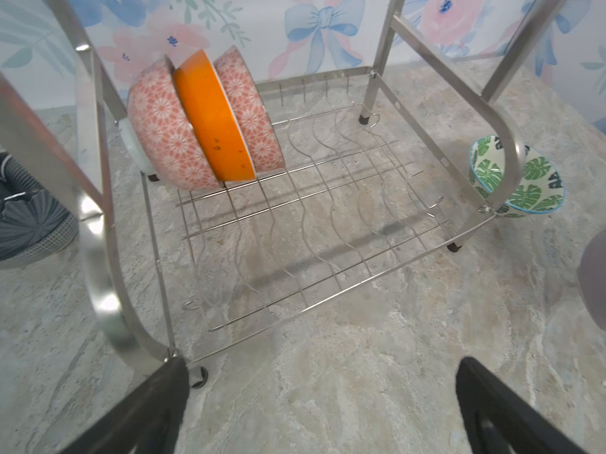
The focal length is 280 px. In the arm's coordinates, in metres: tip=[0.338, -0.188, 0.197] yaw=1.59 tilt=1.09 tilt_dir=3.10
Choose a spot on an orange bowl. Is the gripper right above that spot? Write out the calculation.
Orange bowl: at (203, 96)
Going straight down, the gripper lands at: (298, 405)
Error right in the picture ≈ -0.089 m
Error up in the picture ≈ 0.184 m
Picture right, in the arm's axes = (cos(yaw), sin(yaw)) = (cos(1.59), sin(1.59)) = (-0.019, 1.000)
Picture up, in the arm's axes = (-sin(yaw), cos(yaw)) = (-1.000, -0.019)
Move = error right * picture right + error up * picture up = -0.089 * (-0.019, 1.000) + 0.184 * (-1.000, -0.019) = (-0.182, -0.092) m
New position = tip + move = (0.338, -0.188) + (-0.182, -0.092) = (0.156, -0.280) m
Distance to move = sqrt((-0.182)^2 + (-0.092)^2) = 0.204 m
Lined up (within 0.02 m)? 0.204 >= 0.02, so no
